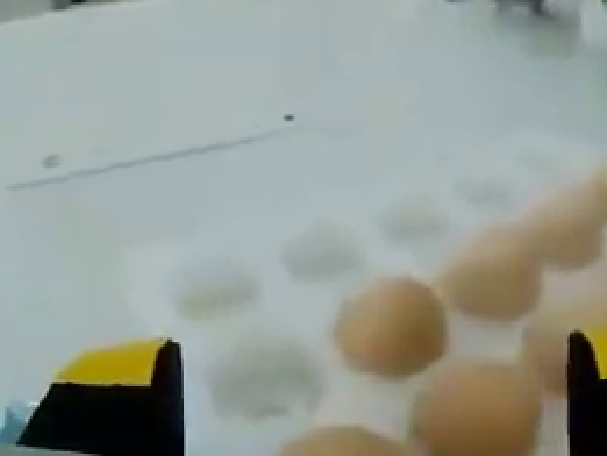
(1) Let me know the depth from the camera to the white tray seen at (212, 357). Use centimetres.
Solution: 18.3cm or so.
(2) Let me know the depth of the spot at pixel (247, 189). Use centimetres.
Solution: 33.2cm or so.
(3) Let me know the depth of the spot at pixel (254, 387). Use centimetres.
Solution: 17.2cm or so.
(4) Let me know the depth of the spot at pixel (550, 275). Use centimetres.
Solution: 20.3cm or so.
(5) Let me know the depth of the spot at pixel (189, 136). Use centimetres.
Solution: 39.0cm or so.
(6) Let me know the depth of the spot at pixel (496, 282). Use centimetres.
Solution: 19.1cm or so.
